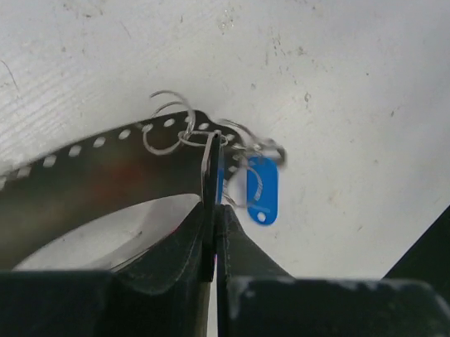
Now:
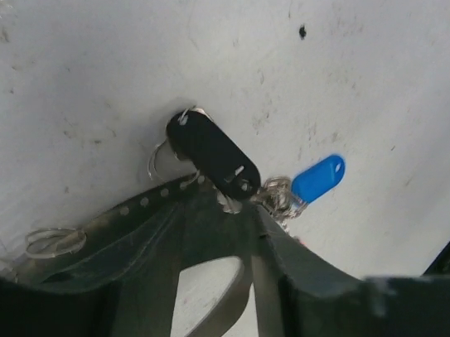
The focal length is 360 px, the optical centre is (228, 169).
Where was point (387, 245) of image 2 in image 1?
[382, 177]
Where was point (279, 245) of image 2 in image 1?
on the gripper
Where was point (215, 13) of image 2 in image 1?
out of view
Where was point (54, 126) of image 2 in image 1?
out of view
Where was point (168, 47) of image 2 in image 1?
out of view
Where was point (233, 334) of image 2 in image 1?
hidden
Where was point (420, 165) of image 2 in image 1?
[406, 97]
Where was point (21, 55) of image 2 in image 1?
out of view
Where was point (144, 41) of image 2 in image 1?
out of view
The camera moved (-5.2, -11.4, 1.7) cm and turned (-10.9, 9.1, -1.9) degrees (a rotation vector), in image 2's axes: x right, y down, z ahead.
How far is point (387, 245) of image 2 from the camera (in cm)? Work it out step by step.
Same point in image 1: (382, 177)
Lens distortion: small
Corrected for the turn = (382, 177) rotated by (10.9, -9.1, 1.9) degrees = (320, 113)
Shift in y = 113 − 245 = -132 px
Pixels from centre = 113 − 169 = -56 px
Depth = (focal length × move down − pixels from centre × move ahead) / shift = (360 × (-11.4) − (-56) × 1.7) / (-132) = (-4104 − (-95.2)) / (-132) = -4008.8 / (-132) = 30.4 cm
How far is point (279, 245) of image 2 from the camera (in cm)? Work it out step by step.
Same point in image 1: it moves with the camera, so can't triangulate
Estimated depth ≈ 9.7 cm
